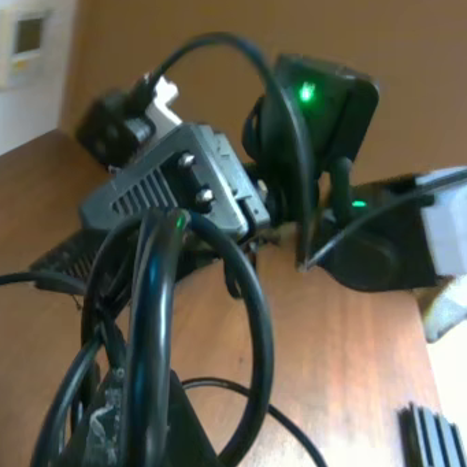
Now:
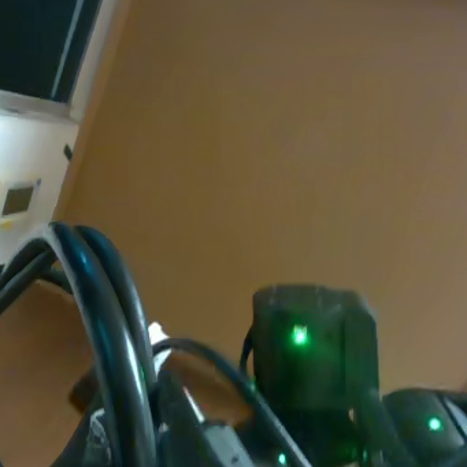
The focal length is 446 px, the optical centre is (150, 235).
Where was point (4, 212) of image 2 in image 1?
[16, 50]
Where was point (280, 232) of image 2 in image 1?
[320, 45]
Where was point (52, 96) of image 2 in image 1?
out of view
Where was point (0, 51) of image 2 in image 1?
out of view
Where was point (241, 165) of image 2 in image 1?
out of view
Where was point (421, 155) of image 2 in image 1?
out of view
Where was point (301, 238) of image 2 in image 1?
[344, 50]
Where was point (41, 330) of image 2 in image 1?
[73, 176]
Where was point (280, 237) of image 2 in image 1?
[319, 52]
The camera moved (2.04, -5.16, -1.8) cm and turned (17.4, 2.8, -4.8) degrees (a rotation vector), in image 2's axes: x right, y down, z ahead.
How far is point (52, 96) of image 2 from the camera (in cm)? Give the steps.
Same point in image 1: out of view, so can't triangulate
Estimated depth ≈ 90.2 cm
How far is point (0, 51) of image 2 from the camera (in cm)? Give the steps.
Same point in image 1: out of view, so can't triangulate
Estimated depth ≈ 71.2 cm
